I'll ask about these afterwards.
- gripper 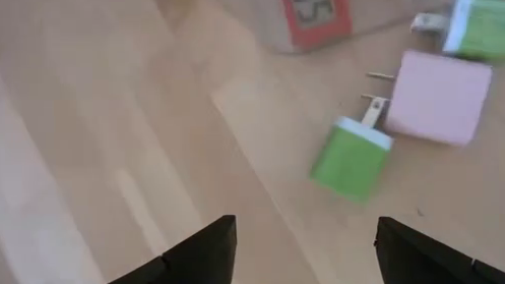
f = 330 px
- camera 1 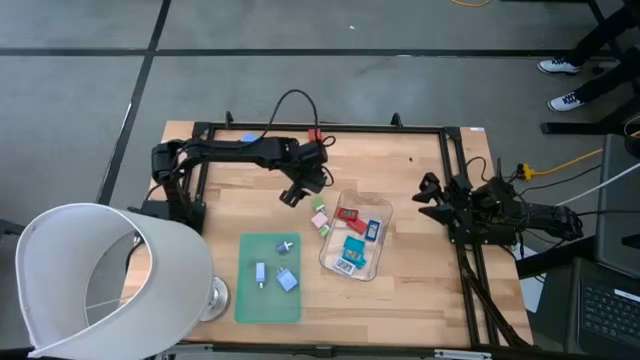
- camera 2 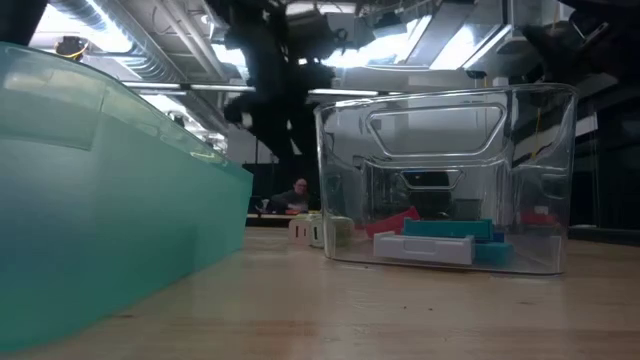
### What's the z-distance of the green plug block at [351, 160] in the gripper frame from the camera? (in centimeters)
~17.8 centimetres

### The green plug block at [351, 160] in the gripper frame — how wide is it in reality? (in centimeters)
~3.3 centimetres

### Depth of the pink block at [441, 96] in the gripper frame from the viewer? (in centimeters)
~16.9 centimetres

